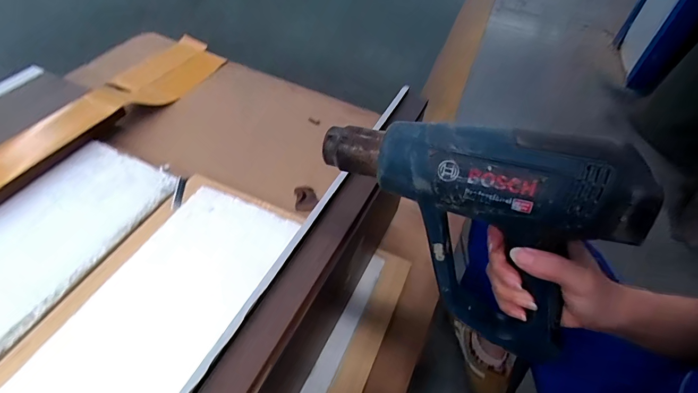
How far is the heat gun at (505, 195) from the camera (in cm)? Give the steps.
Opposite edges: (325, 162), (647, 165)
Physical size: about 26.9 cm
Size in pixels = sqrt((647 - 325)^2 + (165 - 162)^2) = 322 px
Focal length: about 380 px
Distance from the camera = focal length * physical size / size in pixels = 380 * 26.9 / 322 = 31.7 cm
